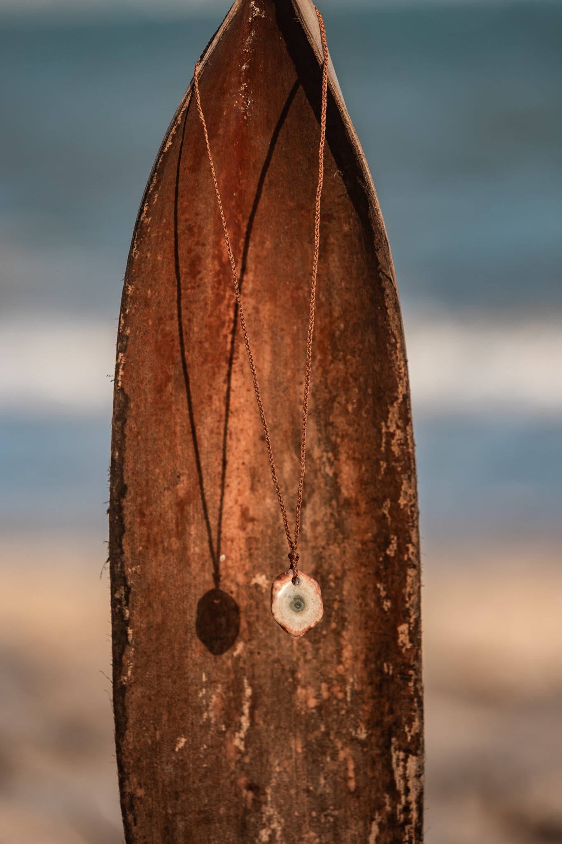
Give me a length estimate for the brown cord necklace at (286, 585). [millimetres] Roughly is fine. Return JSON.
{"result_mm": 260}
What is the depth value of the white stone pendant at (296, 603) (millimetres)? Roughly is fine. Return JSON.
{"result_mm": 422}
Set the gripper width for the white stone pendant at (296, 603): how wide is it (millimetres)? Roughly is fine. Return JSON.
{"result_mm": 21}
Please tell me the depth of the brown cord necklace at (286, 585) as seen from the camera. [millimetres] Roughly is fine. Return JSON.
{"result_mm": 423}
